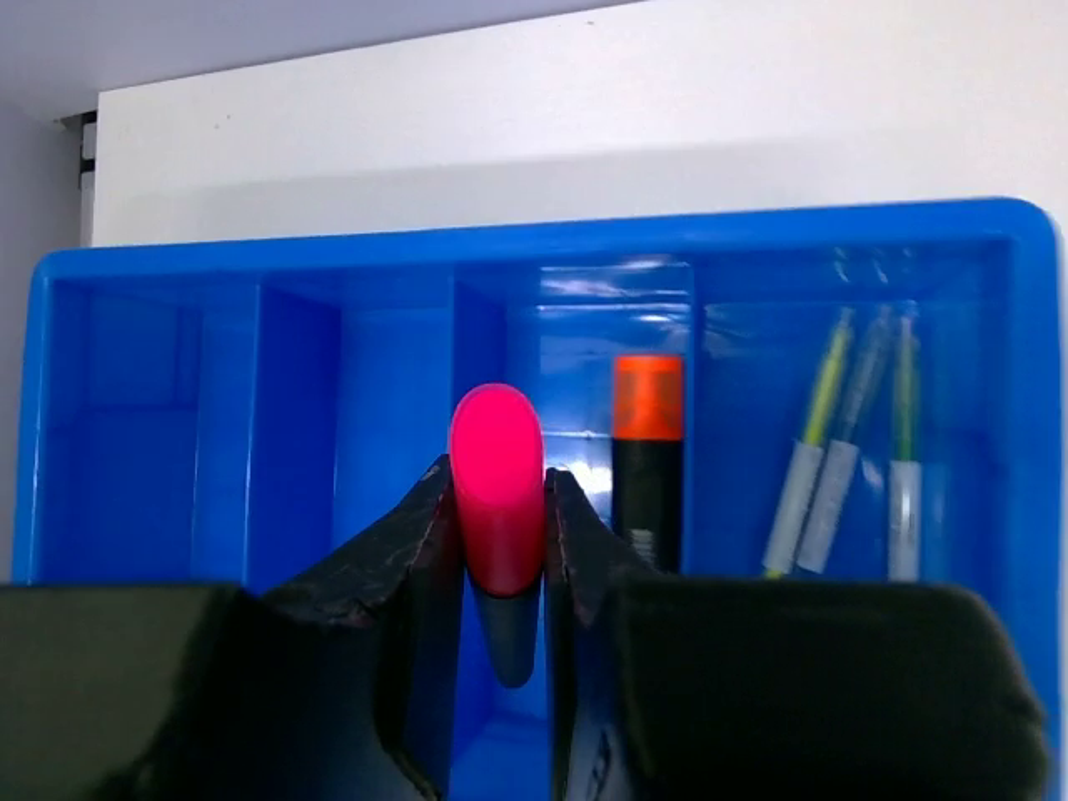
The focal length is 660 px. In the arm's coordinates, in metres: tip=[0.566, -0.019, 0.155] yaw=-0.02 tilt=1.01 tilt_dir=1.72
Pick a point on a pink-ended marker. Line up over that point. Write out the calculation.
Pink-ended marker: at (494, 434)
Where the gripper would land: (600, 478)
Error right in the picture ~ 0.008 m, ignoring height (the point only appears left of the landing spot because of the viewpoint)
Error up in the picture ~ 0.008 m
Picture right, in the arm's axes = (cos(yaw), sin(yaw)) = (cos(-0.02), sin(-0.02)) = (1.000, -0.020)
Picture up, in the arm's axes = (-sin(yaw), cos(yaw)) = (0.020, 1.000)
Move = error right * picture right + error up * picture up = 0.008 * (1.000, -0.020) + 0.008 * (0.020, 1.000) = (0.008, 0.008) m
Target = tip + move = (0.566, -0.019) + (0.008, 0.008) = (0.574, -0.011) m
Length of the move = sqrt(0.008**2 + 0.008**2) = 0.011 m
Lined up before moving (within 0.02 m)? 0.011 < 0.02, so yes
